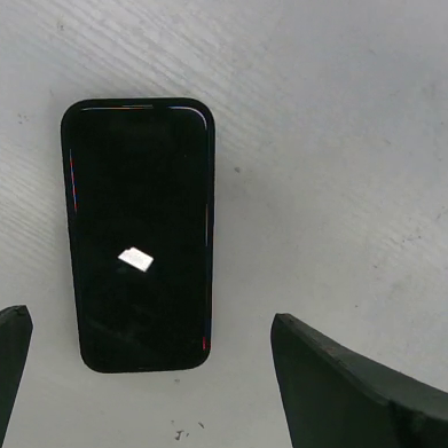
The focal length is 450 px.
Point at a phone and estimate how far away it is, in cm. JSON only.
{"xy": [136, 155], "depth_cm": 22.4}
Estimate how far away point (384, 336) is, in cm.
28.3
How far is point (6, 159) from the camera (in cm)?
23.1
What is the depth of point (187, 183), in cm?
23.1
